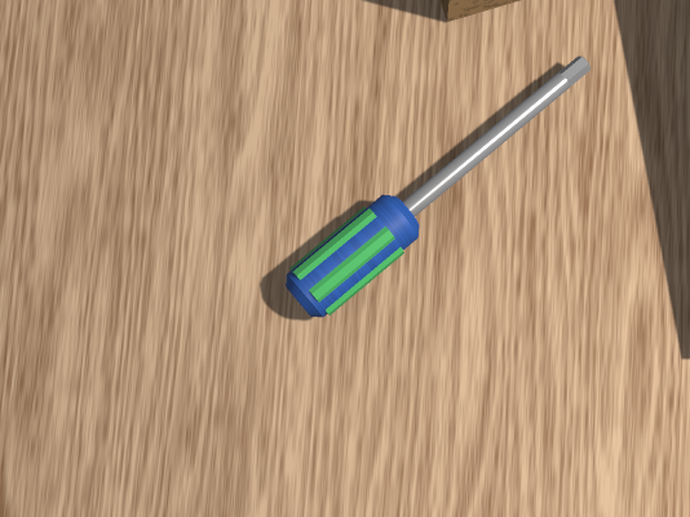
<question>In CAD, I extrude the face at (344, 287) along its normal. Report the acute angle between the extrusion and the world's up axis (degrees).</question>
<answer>53°</answer>
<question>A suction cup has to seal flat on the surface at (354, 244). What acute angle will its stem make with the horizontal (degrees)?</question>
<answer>82°</answer>
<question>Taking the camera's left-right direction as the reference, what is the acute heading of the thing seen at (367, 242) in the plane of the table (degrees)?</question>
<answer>40°</answer>
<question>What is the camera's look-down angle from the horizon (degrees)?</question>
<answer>79°</answer>
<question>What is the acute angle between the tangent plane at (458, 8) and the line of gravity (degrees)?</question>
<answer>0°</answer>
